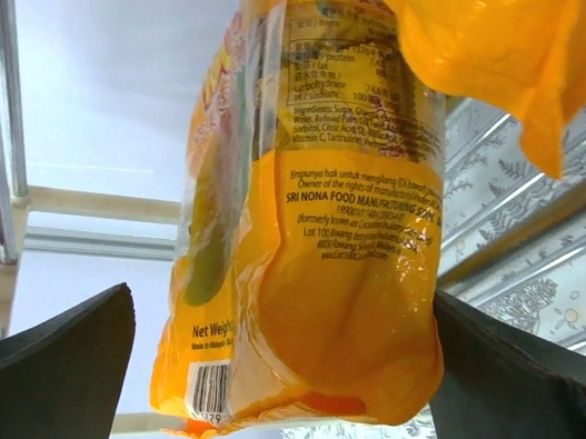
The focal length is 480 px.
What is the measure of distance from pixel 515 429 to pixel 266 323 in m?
0.049

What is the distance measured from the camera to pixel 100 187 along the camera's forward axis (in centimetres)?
58.7

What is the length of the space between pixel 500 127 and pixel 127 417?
353 millimetres

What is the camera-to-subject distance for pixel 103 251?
2.390 ft

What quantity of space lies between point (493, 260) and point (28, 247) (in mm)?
627

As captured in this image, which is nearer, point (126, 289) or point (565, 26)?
point (565, 26)

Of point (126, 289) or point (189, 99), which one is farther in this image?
point (189, 99)

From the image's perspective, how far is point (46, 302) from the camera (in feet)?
2.232

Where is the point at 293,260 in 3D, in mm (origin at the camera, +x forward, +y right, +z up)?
(97, 0, -8)

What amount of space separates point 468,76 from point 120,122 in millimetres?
435

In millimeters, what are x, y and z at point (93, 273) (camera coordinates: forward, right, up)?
(724, -307, -84)

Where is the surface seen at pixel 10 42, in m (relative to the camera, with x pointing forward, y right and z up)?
(0.253, -0.151, 0.095)

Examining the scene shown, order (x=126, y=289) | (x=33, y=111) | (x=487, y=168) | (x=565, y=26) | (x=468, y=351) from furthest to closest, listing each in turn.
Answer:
(x=33, y=111), (x=487, y=168), (x=126, y=289), (x=468, y=351), (x=565, y=26)

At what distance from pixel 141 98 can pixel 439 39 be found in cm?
39.3

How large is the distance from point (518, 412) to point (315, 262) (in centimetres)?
4.5

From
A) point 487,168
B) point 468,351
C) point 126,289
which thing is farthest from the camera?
point 487,168

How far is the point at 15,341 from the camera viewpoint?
0.311ft

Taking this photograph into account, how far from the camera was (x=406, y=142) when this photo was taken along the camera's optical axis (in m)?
0.109

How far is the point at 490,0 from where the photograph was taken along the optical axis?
0.088m

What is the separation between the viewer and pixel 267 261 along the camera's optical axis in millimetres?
98

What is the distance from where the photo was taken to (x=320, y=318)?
0.096m

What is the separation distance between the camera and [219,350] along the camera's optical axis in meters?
0.118
